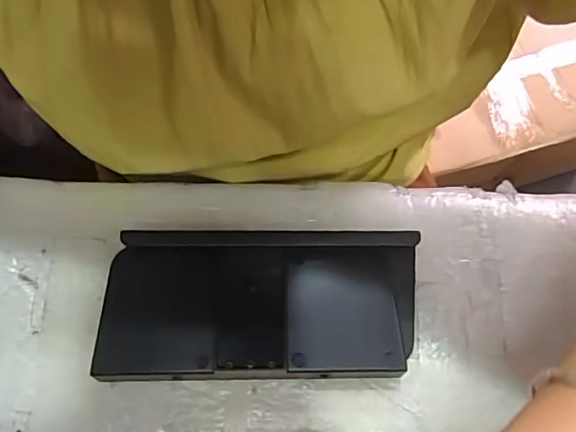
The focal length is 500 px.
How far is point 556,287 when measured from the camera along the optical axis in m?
0.305

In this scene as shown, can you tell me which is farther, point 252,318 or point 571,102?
point 571,102

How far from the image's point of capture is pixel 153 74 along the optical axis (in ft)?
0.790

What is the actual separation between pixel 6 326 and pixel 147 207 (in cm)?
10.4

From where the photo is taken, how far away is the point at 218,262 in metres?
0.286

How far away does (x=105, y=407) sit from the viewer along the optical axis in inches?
10.83

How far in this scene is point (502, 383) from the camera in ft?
0.937

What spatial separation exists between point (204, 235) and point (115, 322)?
0.068 m

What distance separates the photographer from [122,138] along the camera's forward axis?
273 millimetres

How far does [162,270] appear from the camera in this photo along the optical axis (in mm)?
283

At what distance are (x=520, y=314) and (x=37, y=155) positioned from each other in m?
1.017

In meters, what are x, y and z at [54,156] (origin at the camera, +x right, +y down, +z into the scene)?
(-0.485, -0.125, 1.036)

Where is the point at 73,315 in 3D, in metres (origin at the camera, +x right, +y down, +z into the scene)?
(-0.125, 0.058, 0.290)

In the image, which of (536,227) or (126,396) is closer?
(126,396)

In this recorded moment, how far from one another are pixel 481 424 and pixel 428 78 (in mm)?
191

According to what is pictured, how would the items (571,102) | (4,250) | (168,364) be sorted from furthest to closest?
(571,102)
(4,250)
(168,364)

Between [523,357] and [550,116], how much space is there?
82.3 centimetres

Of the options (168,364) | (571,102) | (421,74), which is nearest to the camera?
(421,74)

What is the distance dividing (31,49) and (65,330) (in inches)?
6.10

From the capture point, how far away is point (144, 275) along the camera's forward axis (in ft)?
0.924

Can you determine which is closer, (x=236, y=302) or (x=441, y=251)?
(x=236, y=302)

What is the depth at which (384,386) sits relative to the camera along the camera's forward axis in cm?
28.2

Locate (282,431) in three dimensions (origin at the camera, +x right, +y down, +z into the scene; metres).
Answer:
(-0.003, 0.119, 0.274)
